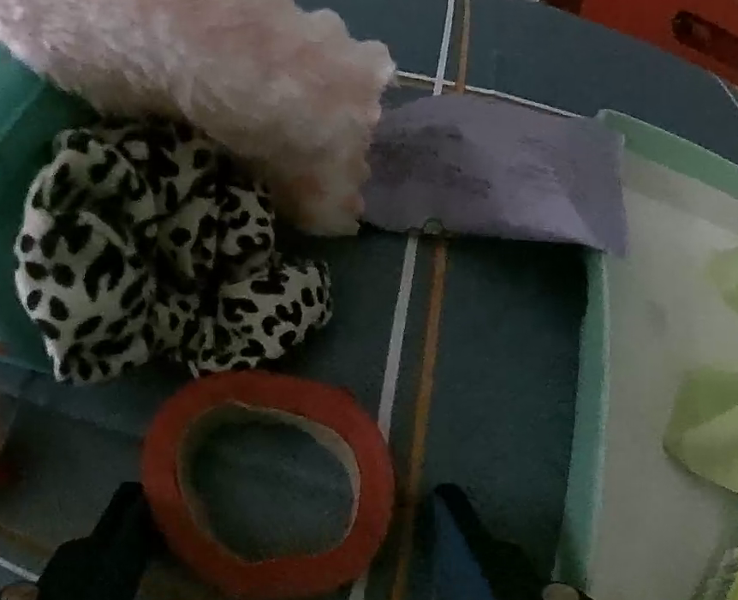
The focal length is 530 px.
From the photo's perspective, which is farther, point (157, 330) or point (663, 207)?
point (663, 207)

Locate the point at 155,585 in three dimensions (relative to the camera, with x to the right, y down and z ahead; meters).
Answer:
(-0.048, 0.066, 0.101)

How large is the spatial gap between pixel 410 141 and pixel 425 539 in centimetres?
10.6

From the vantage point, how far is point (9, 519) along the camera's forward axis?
103 millimetres

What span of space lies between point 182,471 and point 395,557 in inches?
2.10

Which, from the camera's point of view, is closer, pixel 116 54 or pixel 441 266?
pixel 116 54

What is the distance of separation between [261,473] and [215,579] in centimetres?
3.0

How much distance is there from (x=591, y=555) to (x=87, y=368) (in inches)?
4.26

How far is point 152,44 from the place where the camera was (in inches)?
3.05

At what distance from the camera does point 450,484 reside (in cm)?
11.5

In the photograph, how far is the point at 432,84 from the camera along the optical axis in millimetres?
215

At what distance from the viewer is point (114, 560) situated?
7.9 centimetres

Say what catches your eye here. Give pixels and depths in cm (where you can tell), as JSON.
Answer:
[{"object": "red tape ring", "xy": [270, 484]}, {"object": "tray", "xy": [592, 366], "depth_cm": 12.6}, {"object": "spotted scrunchie", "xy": [154, 255]}]

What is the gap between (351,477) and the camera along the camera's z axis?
0.114m

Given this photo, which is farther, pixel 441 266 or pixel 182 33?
pixel 441 266

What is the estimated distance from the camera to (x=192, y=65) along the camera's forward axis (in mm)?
82

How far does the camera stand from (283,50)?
87 mm

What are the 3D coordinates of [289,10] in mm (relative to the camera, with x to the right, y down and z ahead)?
(-12, -53, 85)
